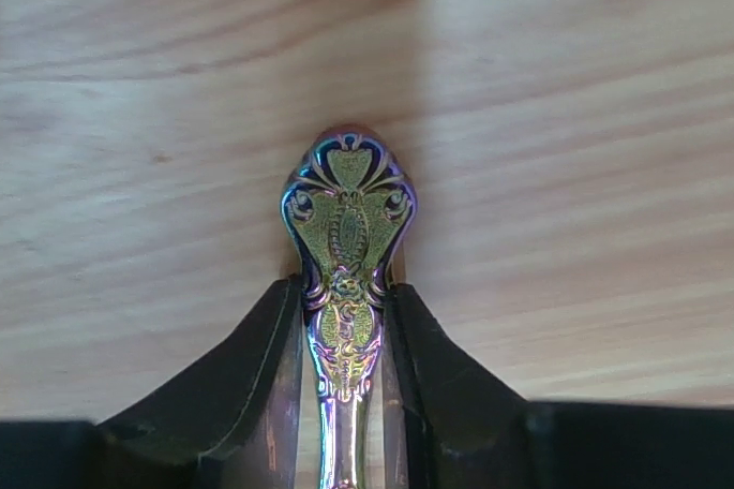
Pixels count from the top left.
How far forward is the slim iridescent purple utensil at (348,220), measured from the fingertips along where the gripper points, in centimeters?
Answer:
~0.6 centimeters
